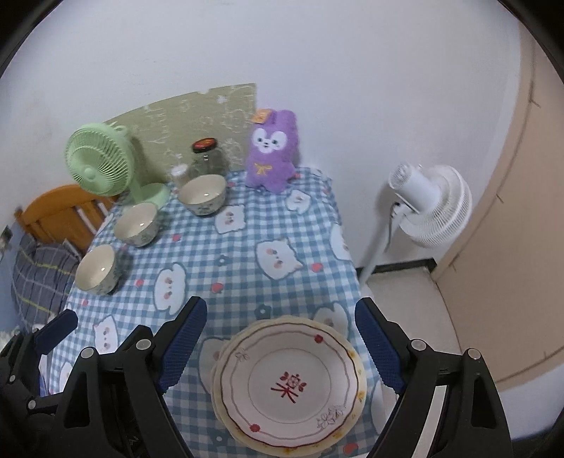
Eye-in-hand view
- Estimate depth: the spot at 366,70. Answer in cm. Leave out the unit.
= 42
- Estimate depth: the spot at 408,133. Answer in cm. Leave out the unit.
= 57
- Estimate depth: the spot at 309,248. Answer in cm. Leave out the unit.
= 45
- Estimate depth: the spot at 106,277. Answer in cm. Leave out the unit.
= 32
